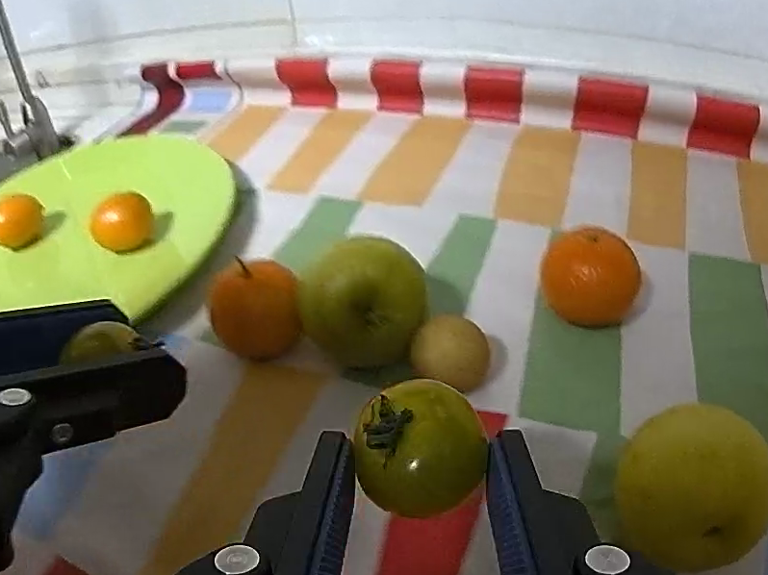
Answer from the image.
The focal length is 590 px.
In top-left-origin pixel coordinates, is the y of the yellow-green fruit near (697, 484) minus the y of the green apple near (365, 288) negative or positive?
Positive.

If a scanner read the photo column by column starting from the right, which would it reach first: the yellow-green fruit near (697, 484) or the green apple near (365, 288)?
The yellow-green fruit.

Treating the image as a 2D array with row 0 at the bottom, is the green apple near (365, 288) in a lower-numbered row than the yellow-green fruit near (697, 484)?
No.

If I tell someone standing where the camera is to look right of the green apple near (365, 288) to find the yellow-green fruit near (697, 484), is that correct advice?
Yes.

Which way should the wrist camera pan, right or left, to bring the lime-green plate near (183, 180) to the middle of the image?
Left.

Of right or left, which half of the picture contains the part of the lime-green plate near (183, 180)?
Left.

